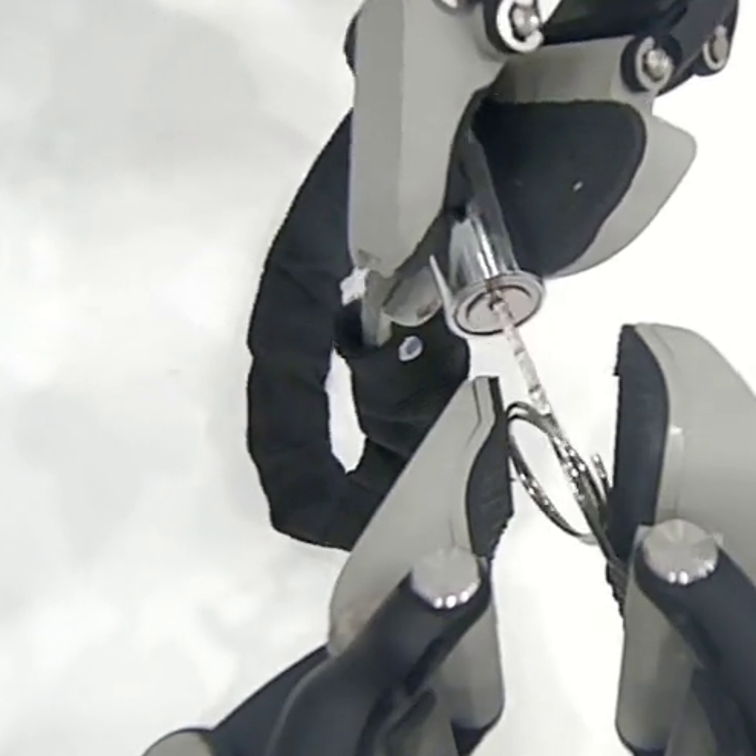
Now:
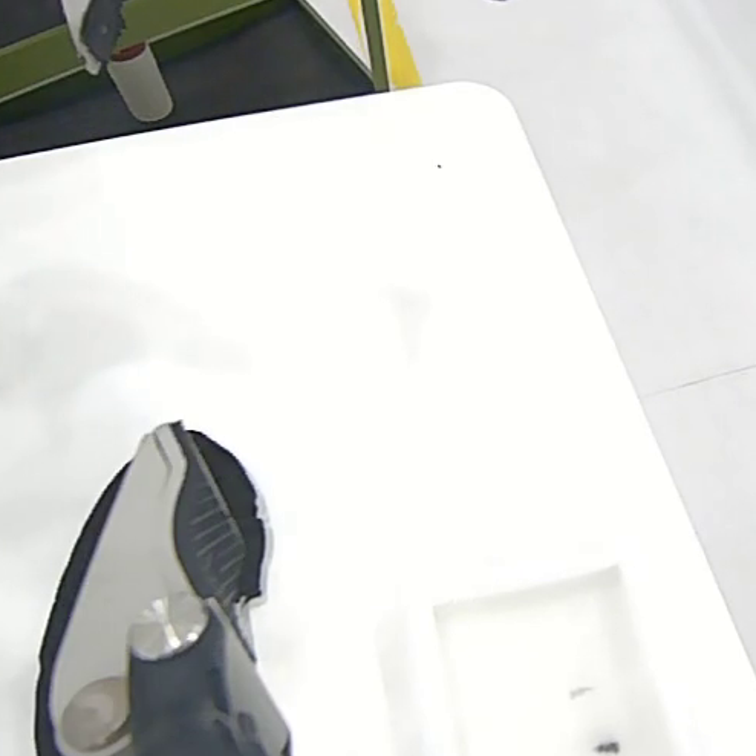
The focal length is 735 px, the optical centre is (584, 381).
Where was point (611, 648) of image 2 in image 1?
out of view
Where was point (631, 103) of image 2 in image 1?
out of view
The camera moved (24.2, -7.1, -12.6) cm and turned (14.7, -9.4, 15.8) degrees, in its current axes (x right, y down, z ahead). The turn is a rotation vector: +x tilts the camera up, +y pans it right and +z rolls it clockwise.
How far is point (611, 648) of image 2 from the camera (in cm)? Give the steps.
Match in image 1: out of view, so can't triangulate
Depth ≈ 47.7 cm
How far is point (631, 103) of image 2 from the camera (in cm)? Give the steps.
Match in image 1: out of view, so can't triangulate
Depth ≈ 160.3 cm
